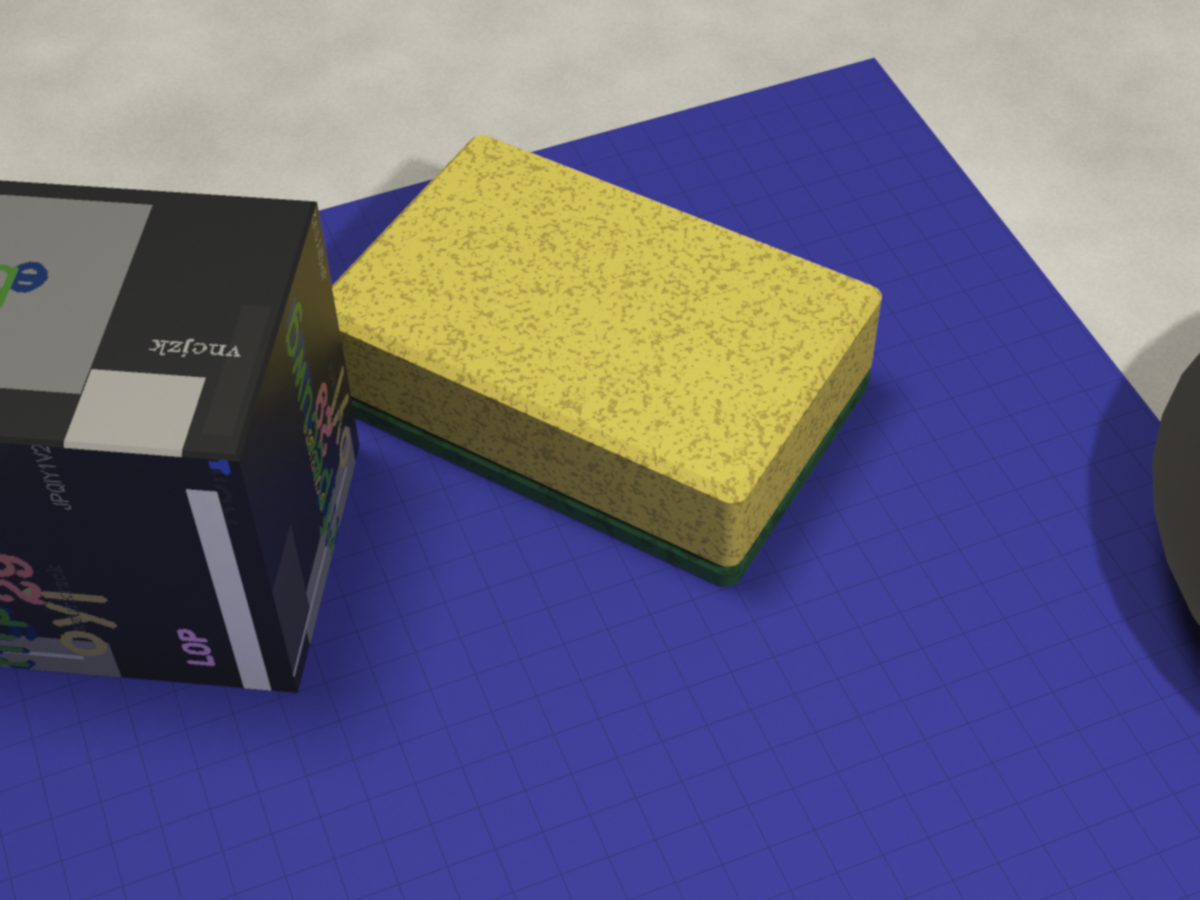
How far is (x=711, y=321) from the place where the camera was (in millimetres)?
389

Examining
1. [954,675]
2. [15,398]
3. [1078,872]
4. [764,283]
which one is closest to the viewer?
[15,398]

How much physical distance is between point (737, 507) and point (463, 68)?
0.184 meters

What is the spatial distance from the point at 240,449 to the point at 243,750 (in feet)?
0.245

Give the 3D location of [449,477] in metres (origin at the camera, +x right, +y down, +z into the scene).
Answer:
(-0.032, 0.006, 0.403)

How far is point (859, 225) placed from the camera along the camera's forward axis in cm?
45.1

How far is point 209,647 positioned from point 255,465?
5.2cm

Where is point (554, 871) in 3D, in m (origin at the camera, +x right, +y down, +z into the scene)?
(-0.008, 0.077, 0.343)

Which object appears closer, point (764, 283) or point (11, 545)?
point (11, 545)

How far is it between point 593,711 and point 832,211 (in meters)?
0.152

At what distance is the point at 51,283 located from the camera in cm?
33.8

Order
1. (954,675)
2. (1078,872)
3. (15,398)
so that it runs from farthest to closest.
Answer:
1. (954,675)
2. (1078,872)
3. (15,398)

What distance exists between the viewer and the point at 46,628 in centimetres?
35.9

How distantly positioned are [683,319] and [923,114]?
127mm

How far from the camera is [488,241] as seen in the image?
1.328 ft

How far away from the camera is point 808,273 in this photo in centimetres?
39.7

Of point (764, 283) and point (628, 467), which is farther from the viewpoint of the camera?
point (764, 283)

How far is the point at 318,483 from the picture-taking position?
1.218 feet

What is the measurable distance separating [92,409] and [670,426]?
113 mm

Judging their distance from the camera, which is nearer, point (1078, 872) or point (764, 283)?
point (1078, 872)

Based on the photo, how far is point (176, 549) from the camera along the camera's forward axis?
33.4 cm

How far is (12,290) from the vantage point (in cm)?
33.7

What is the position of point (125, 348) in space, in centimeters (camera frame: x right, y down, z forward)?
(-8.3, -1.8, 32.8)
